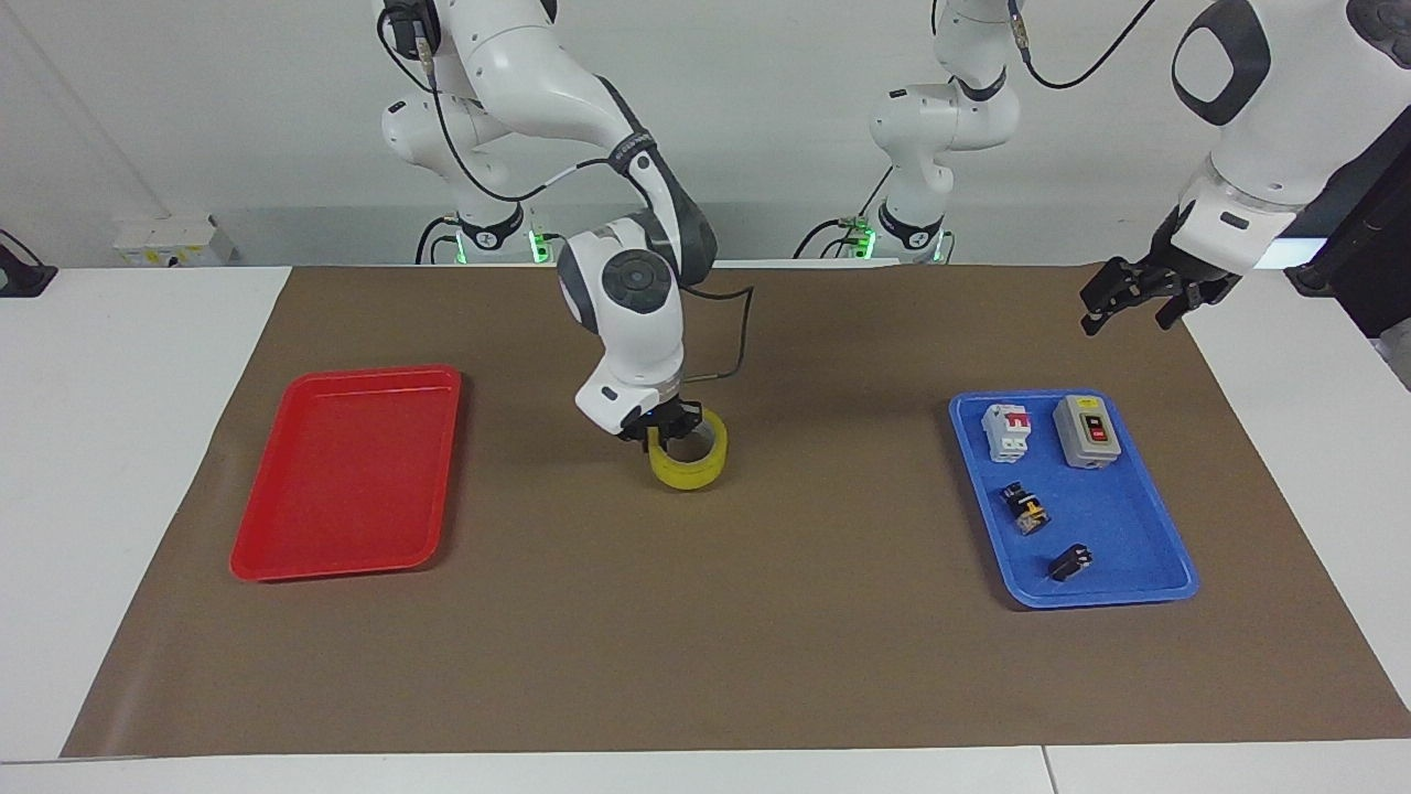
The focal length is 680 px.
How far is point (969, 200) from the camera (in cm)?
193.2
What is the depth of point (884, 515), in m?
0.962
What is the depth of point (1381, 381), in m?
1.142
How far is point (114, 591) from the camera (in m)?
0.871
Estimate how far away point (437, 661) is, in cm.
83.2
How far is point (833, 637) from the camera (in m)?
0.857
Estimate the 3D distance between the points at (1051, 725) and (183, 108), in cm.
213.1
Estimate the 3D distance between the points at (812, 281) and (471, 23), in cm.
71.2
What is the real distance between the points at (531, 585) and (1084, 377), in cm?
91.9
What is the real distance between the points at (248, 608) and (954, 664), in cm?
89.4
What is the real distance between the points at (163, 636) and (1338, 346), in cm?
184.8
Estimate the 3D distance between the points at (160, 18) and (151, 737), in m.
1.462
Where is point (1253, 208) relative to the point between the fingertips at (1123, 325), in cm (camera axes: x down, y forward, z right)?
-7.7, -19.5, -1.2
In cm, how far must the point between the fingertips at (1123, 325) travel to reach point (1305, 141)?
26.9
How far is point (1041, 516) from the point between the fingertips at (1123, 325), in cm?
29.6
